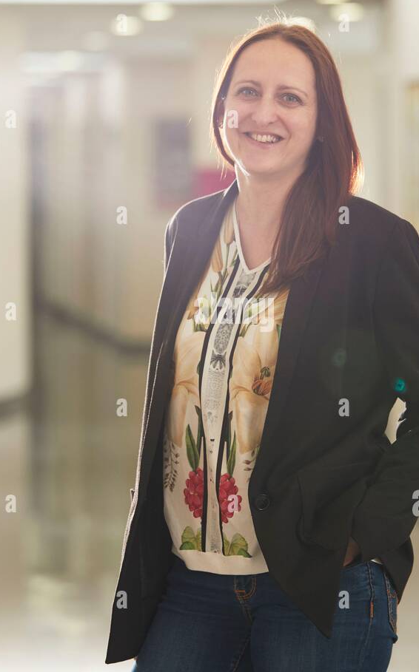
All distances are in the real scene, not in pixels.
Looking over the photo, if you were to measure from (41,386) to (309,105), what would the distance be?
891 cm

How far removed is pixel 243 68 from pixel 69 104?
13187 mm

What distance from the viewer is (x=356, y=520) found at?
1.77 m

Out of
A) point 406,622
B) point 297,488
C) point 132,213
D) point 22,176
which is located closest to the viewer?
point 297,488

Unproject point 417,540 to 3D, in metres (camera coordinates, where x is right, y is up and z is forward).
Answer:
(0.90, -0.89, 5.72)

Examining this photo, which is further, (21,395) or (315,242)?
(21,395)

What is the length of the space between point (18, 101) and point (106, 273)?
426 centimetres

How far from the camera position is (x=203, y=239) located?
194cm

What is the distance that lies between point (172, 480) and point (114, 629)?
0.82 ft

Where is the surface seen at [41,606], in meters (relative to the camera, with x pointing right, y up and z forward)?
(-0.62, -1.00, 4.89)

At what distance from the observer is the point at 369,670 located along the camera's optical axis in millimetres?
1758

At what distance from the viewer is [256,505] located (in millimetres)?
1745

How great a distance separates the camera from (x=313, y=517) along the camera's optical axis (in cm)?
178

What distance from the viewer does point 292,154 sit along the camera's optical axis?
1874 mm

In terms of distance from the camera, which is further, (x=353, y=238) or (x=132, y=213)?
(x=132, y=213)

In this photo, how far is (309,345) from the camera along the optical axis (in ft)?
5.83

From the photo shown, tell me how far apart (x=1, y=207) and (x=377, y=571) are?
305 inches

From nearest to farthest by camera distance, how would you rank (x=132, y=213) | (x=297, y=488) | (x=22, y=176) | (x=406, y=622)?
1. (x=297, y=488)
2. (x=406, y=622)
3. (x=22, y=176)
4. (x=132, y=213)

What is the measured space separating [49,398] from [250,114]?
835 centimetres

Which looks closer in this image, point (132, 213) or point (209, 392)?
point (209, 392)

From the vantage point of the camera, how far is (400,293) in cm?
179

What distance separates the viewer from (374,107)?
34.5 ft

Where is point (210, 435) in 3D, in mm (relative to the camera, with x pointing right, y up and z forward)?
(2, -136, 1801)
